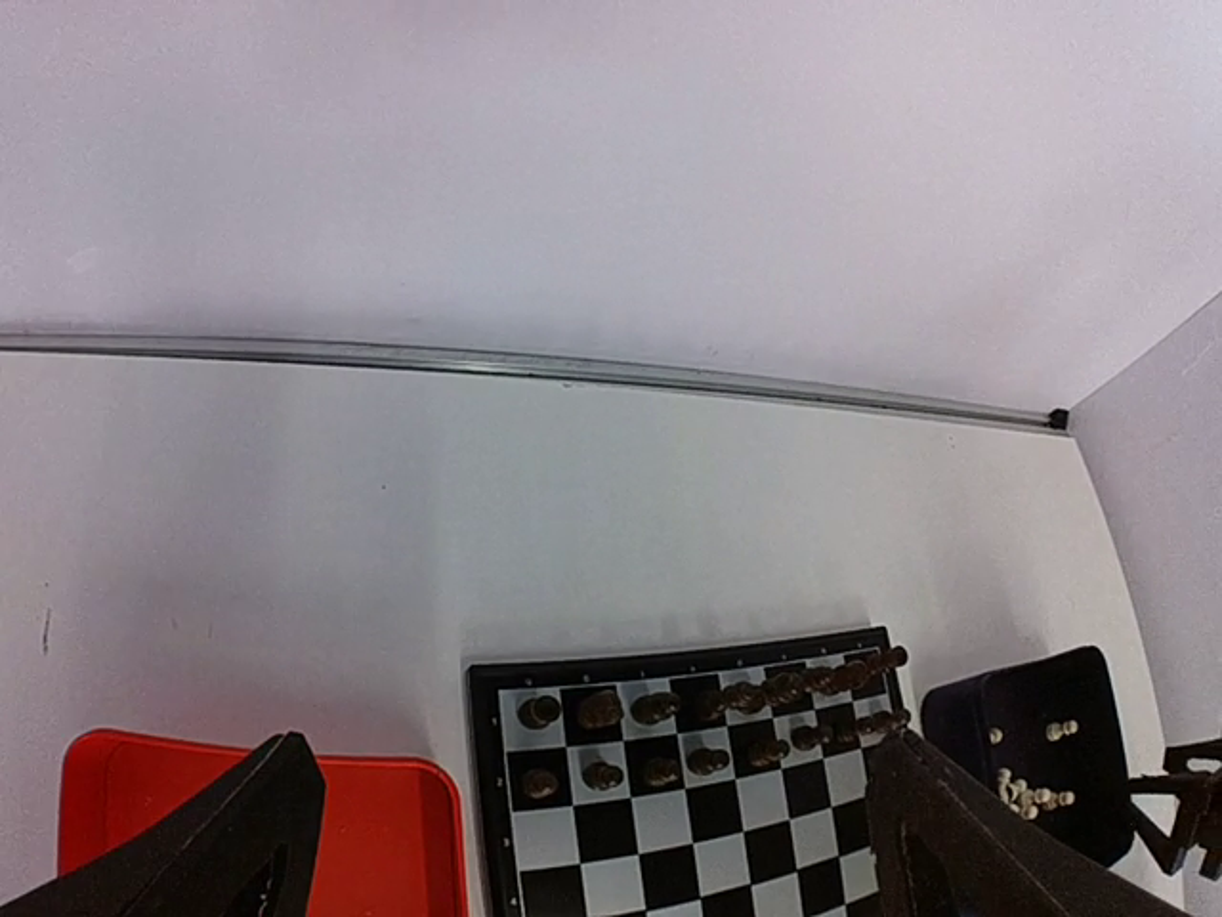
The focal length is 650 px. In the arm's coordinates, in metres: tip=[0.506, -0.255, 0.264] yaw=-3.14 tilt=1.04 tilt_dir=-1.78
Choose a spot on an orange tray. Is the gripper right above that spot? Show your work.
Orange tray: pixel (392, 816)
Spot straight below the gripper: (428, 796)
Error right in the image: about -0.017 m
Error up in the image: about -0.012 m
Image right, in the arm's axes = (cos(yaw), sin(yaw)) = (cos(-3.14), sin(-3.14)) = (-1.000, -0.002)
Image up, in the arm's axes = (-sin(yaw), cos(yaw)) = (0.002, -1.000)
Move = error right * image right + error up * image up = -0.017 * (-1.000, -0.002) + (-0.012) * (0.002, -1.000) = (0.017, 0.012) m
Goal = tip + move = (0.506, -0.255) + (0.017, 0.012) = (0.523, -0.243) m
Distance to move = sqrt(0.017^2 + 0.012^2) = 0.021 m
Lined up (within 0.02 m)? 0.021 >= 0.02, so no
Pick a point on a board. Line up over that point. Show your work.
Board: pixel (736, 841)
Spot straight below the gripper: (428, 796)
Error right in the image: about 0.167 m
Error up in the image: about -0.024 m
Image right, in the arm's axes = (cos(yaw), sin(yaw)) = (cos(-3.14), sin(-3.14)) = (-1.000, -0.002)
Image up, in the arm's axes = (-sin(yaw), cos(yaw)) = (0.002, -1.000)
Move = error right * image right + error up * image up = 0.167 * (-1.000, -0.002) + (-0.024) * (0.002, -1.000) = (-0.167, 0.024) m
Goal = tip + move = (0.506, -0.255) + (-0.167, 0.024) = (0.339, -0.231) m
Distance to move = sqrt((-0.167)^2 + 0.024^2) = 0.169 m
Already lined up (within 0.02 m)? 0.169 >= 0.02, so no
